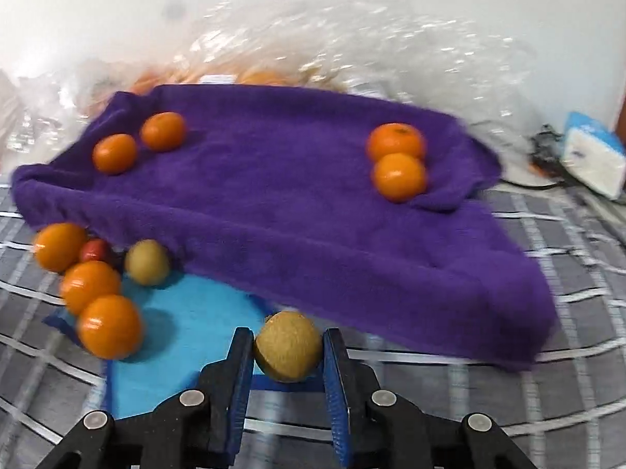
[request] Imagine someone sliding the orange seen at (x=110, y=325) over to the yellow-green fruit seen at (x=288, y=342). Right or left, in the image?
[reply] right
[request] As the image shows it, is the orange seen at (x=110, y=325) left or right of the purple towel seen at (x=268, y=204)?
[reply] left
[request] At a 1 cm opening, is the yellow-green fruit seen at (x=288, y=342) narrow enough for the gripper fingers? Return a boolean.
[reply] False
